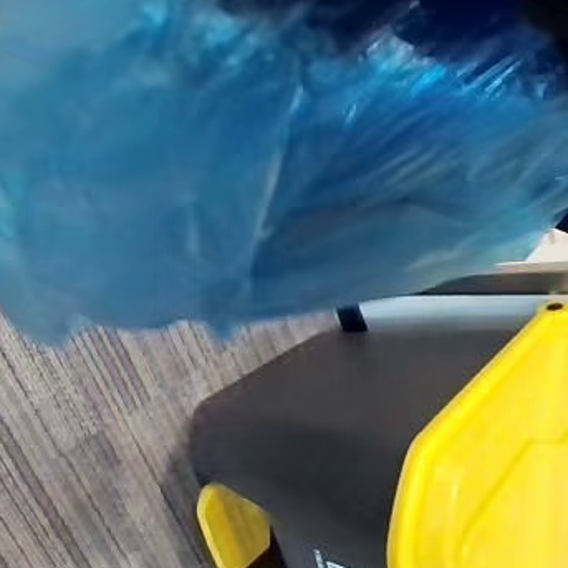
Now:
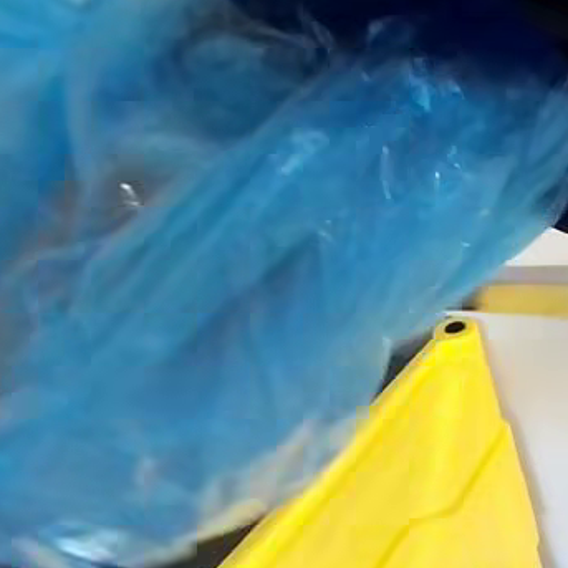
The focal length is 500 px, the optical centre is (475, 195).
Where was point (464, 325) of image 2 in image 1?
[562, 305]
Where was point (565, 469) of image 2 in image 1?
out of view
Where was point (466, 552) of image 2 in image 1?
out of view
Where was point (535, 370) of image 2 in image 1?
out of view
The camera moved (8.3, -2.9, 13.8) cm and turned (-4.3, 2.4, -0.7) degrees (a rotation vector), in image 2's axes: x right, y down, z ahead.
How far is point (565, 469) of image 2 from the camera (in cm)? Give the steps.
In image 1: out of view, so can't triangulate
Estimated depth ≈ 49.8 cm
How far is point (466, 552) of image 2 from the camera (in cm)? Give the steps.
In image 1: out of view, so can't triangulate
Estimated depth ≈ 40.6 cm
